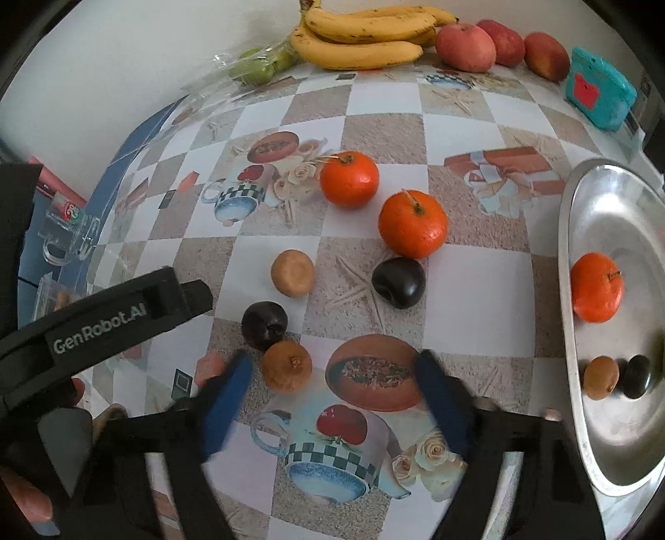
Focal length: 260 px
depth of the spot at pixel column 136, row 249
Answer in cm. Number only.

21.9

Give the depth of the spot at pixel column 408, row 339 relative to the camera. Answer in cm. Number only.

12.4

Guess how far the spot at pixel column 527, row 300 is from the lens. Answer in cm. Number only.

11.1

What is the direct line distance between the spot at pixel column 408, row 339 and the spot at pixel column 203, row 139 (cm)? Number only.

31.0

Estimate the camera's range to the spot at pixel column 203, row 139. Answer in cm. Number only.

24.6

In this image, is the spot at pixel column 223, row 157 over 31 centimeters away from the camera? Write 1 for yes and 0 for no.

0

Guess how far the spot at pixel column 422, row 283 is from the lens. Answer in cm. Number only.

11.7

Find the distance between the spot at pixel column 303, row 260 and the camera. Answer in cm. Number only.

13.4

